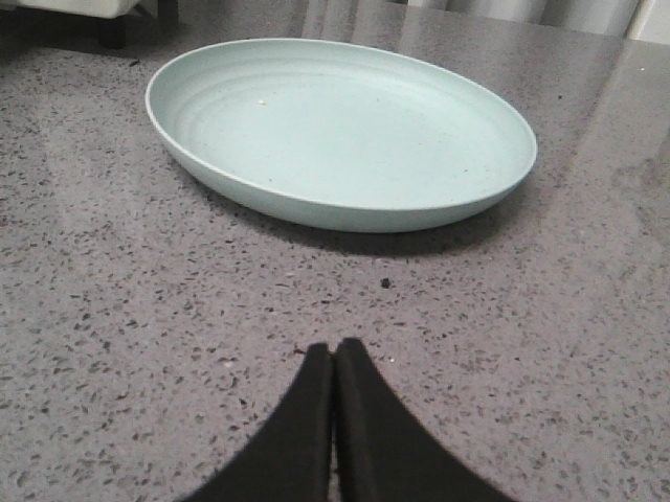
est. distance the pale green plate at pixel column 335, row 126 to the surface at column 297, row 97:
0.041 m
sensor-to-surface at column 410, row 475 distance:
0.065 m
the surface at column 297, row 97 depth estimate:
0.325 m
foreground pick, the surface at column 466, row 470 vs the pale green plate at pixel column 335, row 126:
the surface at column 466, row 470
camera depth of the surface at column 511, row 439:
0.156 m
